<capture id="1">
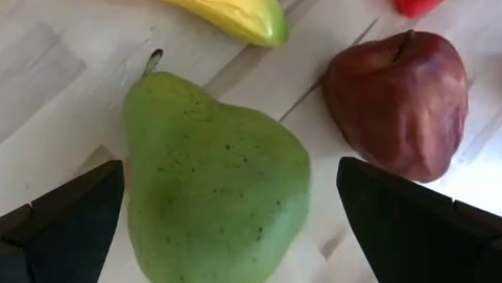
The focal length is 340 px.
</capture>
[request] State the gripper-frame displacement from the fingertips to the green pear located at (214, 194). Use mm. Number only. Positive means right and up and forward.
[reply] [-8, -2, -6]
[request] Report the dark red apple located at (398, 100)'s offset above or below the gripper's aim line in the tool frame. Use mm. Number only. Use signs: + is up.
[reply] 12
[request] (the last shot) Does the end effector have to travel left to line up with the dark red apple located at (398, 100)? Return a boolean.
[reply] False
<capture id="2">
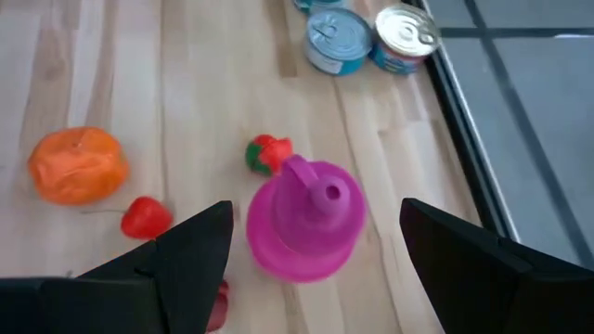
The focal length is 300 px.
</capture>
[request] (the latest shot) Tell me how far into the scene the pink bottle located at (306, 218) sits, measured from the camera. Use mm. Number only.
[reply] 137
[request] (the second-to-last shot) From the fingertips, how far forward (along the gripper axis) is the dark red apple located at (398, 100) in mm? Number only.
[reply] 46
